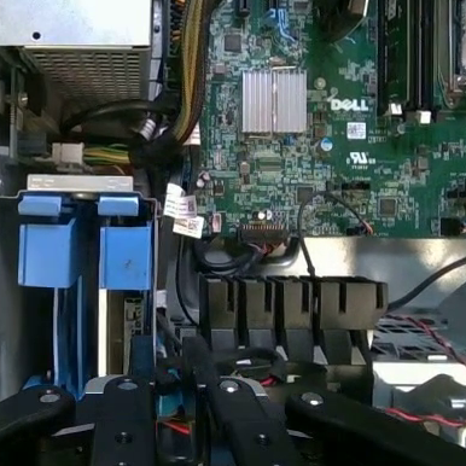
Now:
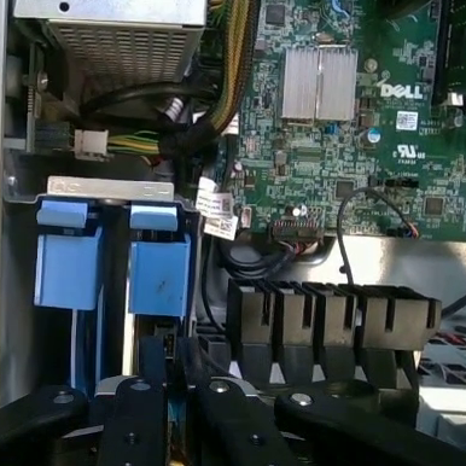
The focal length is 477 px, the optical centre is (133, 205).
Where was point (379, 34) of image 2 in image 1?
[325, 56]
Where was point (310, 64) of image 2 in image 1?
[265, 84]
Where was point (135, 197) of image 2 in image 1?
[102, 189]
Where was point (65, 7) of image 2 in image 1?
[37, 36]
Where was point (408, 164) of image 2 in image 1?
[361, 169]
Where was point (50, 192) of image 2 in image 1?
[29, 188]
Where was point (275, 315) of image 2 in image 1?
[239, 302]
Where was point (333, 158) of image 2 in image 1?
[293, 166]
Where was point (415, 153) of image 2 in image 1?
[367, 159]
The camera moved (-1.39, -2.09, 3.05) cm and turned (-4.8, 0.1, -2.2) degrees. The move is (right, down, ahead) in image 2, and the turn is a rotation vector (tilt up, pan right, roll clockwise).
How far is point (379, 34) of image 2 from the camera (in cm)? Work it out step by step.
In image 1: (325, 56)
Lens distortion: small
Corrected for the turn = (325, 56) rotated by (4.8, -0.1, 2.2) degrees = (336, 19)
Parallax in x = 336 - 379 = -43 px
Pixels from centre = 336 - 133 = 203 px
Depth = (focal length · move right - pixels from centre · move ahead) / parallax = (477 · (-1.39) - 203 · 3.05) / (-43) = (-663.03 - 619.15) / (-43) = -1282.18 / (-43) = 29.8 cm
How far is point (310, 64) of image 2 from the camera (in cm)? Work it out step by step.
In image 1: (265, 84)
Lens distortion: small
Corrected for the turn = (265, 84) rotated by (4.8, -0.1, 2.2) degrees = (273, 46)
Parallax in x = 273 - 310 = -37 px
Pixels from centre = 273 - 133 = 140 px
Depth = (focal length · move right - pixels from centre · move ahead) / parallax = (477 · (-1.39) - 140 · 3.05) / (-37) = (-663.03 - 427) / (-37) = -1090.03 / (-37) = 29.5 cm
